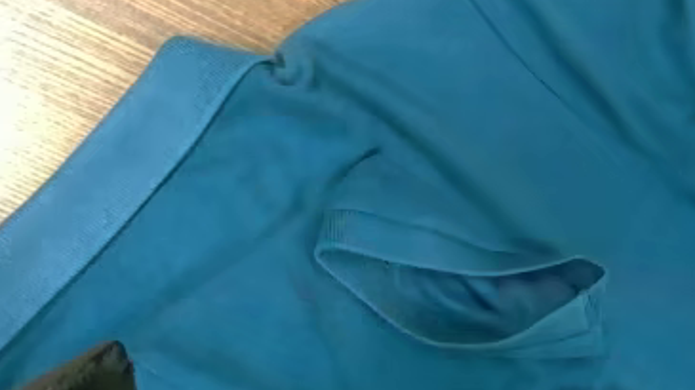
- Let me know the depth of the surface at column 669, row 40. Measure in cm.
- About 36.0cm.
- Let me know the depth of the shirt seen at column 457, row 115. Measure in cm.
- About 32.0cm.
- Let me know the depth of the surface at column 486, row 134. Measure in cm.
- About 32.4cm.
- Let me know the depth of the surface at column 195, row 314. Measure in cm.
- About 27.4cm.
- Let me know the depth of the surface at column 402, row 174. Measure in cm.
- About 30.9cm.
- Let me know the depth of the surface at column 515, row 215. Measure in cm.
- About 32.4cm.
